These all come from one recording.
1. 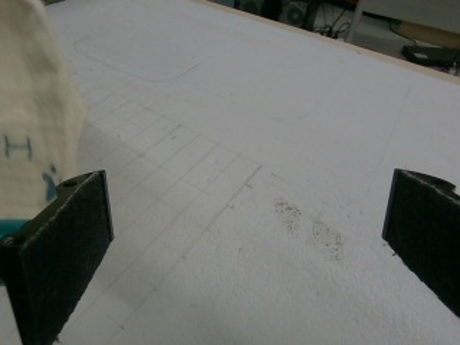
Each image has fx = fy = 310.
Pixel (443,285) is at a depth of 78 mm.
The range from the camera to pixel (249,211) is 207 mm.
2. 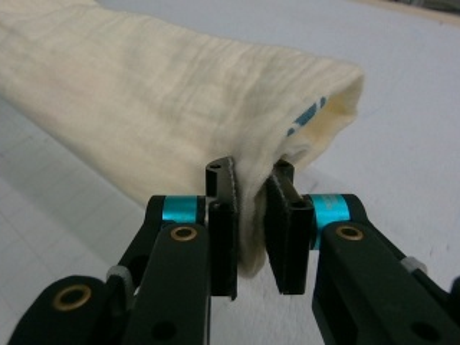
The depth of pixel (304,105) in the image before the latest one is 304 mm.
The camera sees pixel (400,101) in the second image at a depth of 252 mm.
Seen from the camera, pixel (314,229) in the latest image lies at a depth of 78 mm.
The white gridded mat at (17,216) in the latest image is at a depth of 189 mm.
